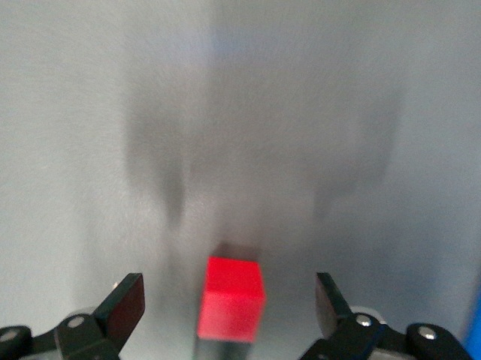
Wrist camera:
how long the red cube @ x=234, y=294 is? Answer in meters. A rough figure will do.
0.05
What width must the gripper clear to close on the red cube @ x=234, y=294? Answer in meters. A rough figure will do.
0.03
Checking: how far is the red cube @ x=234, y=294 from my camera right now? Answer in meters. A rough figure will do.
0.16
